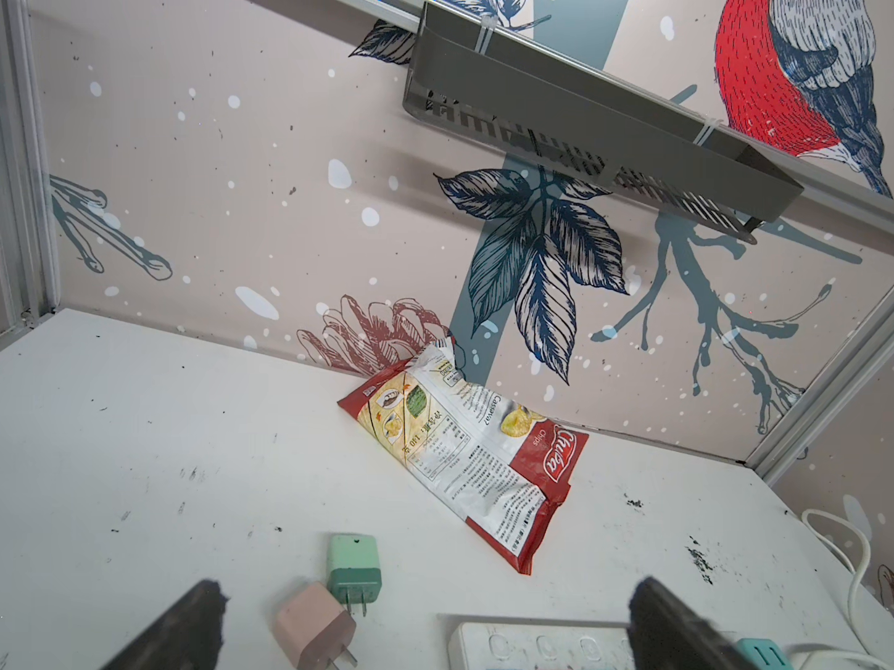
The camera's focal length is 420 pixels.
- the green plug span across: 4 cm
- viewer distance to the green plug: 34 cm
